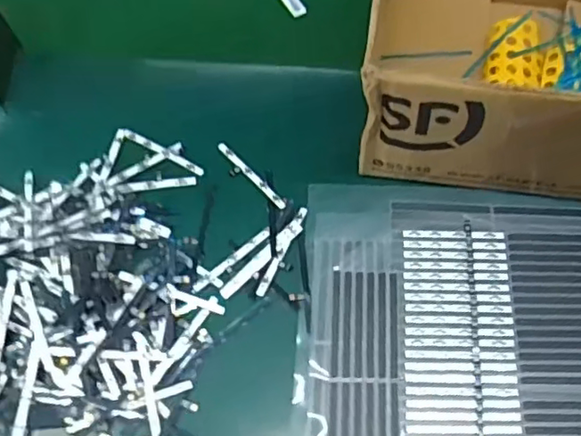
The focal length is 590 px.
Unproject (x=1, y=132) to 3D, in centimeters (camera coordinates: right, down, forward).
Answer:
(-17.7, -5.2, 40.1)

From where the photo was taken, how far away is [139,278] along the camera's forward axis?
341mm

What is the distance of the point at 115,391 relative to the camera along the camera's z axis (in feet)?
1.044

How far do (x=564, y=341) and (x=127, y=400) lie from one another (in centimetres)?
23.6

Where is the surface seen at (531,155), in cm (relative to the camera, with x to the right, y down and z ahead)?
(13.3, -3.4, 31.4)

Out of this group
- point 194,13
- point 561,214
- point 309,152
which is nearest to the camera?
point 561,214

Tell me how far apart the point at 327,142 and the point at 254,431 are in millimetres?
188

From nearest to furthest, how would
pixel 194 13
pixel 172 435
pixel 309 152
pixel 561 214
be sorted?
pixel 172 435 → pixel 561 214 → pixel 309 152 → pixel 194 13

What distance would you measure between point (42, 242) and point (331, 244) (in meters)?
0.161

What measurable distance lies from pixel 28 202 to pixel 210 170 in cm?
10.4

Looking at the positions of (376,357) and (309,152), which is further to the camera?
(309,152)

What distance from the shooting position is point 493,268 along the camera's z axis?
32.9 centimetres

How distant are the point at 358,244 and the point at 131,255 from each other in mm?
129

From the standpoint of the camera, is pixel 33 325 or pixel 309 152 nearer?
pixel 33 325

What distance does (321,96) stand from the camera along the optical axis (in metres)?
0.393

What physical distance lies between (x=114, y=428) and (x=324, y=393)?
10.8 cm

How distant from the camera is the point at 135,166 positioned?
38.0 cm

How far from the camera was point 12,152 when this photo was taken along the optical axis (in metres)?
0.394

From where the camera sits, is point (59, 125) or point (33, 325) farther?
point (59, 125)

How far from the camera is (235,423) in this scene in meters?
0.309

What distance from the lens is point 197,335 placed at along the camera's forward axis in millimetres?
330

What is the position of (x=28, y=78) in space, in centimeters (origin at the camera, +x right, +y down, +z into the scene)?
(-16.7, -8.9, 41.9)

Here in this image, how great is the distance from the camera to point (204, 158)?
1.250ft
